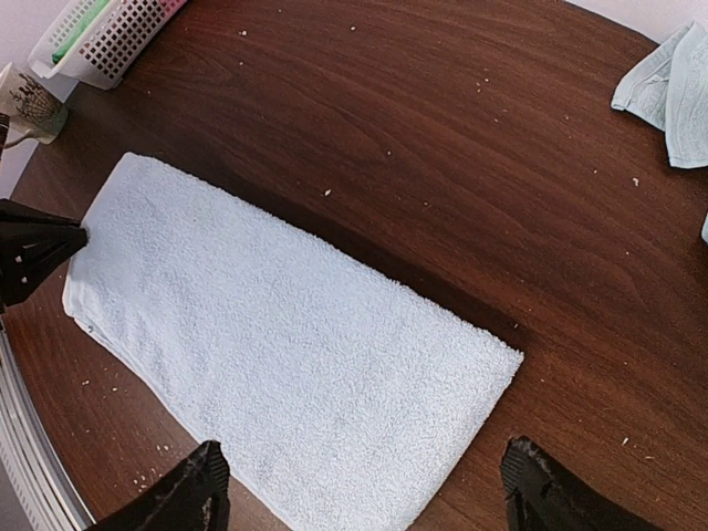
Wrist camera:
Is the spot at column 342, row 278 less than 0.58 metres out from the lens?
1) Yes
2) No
1
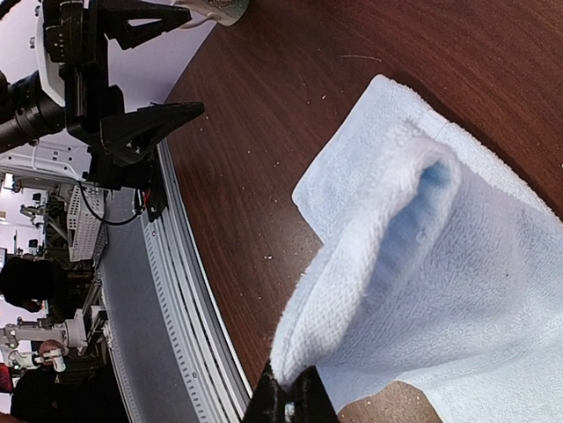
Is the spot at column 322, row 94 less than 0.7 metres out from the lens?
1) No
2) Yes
2
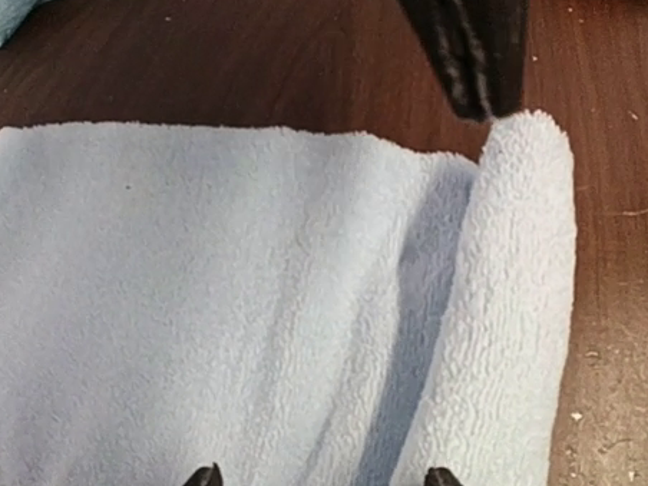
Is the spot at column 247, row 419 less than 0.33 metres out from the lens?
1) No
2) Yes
2
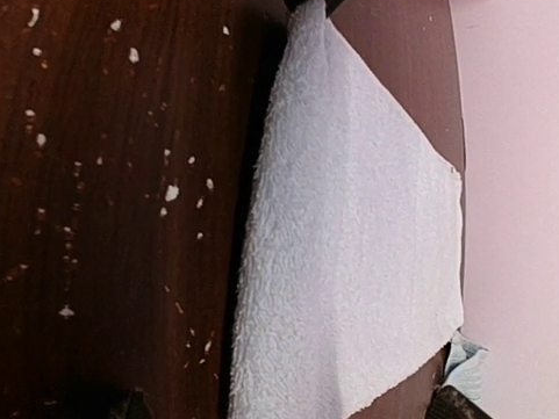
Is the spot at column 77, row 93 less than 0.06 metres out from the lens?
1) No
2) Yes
1
